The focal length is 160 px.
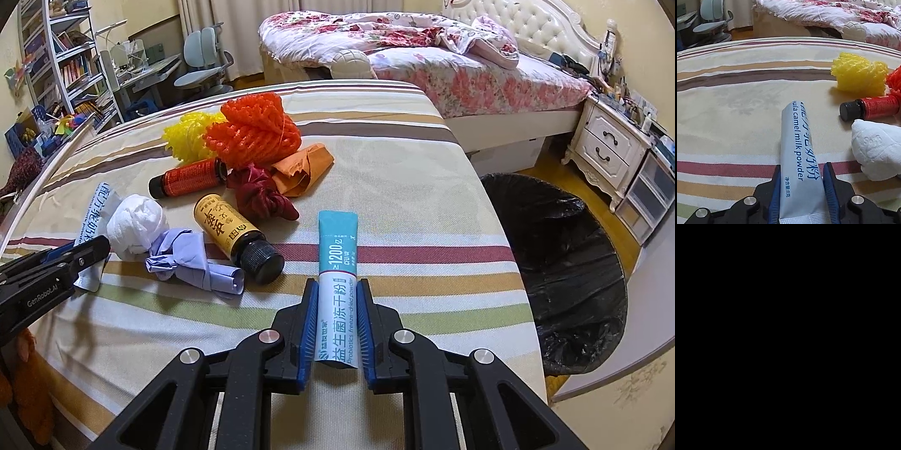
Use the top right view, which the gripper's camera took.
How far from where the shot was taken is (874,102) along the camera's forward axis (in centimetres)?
15.1

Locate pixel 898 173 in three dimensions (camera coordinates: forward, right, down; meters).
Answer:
(0.091, 0.078, 0.042)

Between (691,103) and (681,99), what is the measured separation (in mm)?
27

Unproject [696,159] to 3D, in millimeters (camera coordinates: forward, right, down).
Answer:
(130, -87, 41)

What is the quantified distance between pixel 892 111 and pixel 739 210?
17.1 centimetres

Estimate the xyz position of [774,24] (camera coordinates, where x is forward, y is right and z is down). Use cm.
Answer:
(122.9, -13.0, -73.7)

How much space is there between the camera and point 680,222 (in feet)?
0.28

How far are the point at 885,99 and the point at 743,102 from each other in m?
0.16

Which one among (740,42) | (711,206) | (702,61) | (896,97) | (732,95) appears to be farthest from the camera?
(740,42)

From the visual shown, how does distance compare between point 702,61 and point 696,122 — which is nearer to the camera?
point 696,122

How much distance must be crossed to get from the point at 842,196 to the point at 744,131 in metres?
0.11

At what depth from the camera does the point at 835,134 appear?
0.15m

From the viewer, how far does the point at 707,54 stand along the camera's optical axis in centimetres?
30.4

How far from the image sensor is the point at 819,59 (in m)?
0.26

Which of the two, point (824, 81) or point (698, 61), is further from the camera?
point (698, 61)

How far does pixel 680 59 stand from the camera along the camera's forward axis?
0.31 meters

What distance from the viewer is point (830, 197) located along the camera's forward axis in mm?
84

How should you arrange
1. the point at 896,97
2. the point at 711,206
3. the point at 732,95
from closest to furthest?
the point at 711,206 → the point at 896,97 → the point at 732,95

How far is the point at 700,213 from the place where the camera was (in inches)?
2.40

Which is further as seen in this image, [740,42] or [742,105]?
[740,42]

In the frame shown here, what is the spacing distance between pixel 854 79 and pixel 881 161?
0.336ft

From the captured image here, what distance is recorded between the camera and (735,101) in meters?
0.19

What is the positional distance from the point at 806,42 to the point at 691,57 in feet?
0.84
